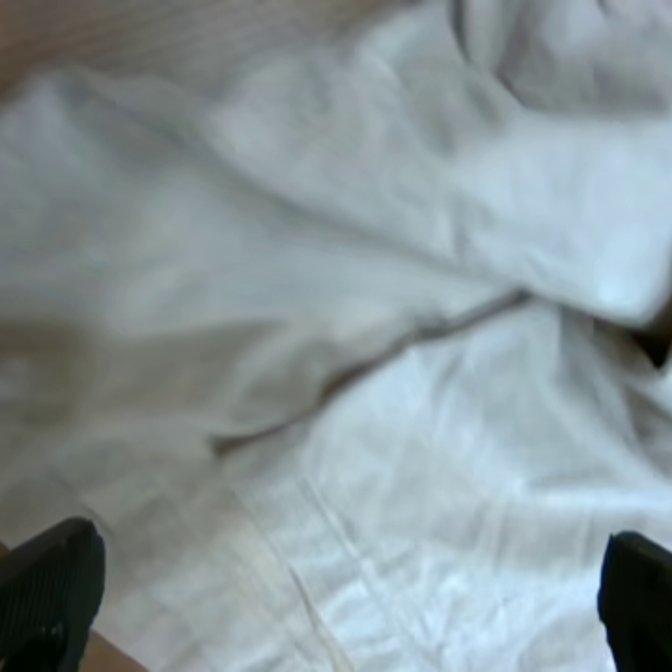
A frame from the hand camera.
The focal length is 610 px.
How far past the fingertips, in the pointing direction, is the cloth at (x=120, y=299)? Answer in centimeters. 12.3
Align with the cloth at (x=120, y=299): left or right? left
